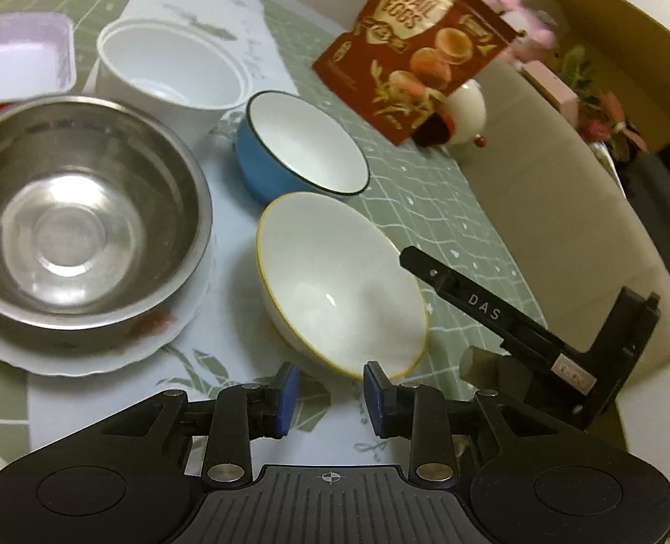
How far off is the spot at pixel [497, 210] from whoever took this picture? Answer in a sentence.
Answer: In this image, the depth of the spot at pixel [497, 210] is roughly 83.1cm.
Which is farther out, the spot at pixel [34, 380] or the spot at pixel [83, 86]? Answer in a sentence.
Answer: Looking at the spot at pixel [34, 380] and the spot at pixel [83, 86], the one further back is the spot at pixel [83, 86].
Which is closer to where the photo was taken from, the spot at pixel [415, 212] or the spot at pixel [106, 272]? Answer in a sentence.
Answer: The spot at pixel [415, 212] and the spot at pixel [106, 272] differ in depth, and the closer of them is the spot at pixel [106, 272].
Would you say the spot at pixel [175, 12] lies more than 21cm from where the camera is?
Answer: Yes
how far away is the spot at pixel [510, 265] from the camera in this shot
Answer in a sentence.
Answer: The picture puts the spot at pixel [510, 265] at a depth of 76.0cm.
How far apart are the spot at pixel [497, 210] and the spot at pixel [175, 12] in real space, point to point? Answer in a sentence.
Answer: Going straight from the spot at pixel [497, 210] to the spot at pixel [175, 12] covers 85.4cm.
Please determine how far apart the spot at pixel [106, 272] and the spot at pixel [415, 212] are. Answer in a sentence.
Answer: Taking depth into account, the spot at pixel [106, 272] and the spot at pixel [415, 212] are 46.9cm apart.
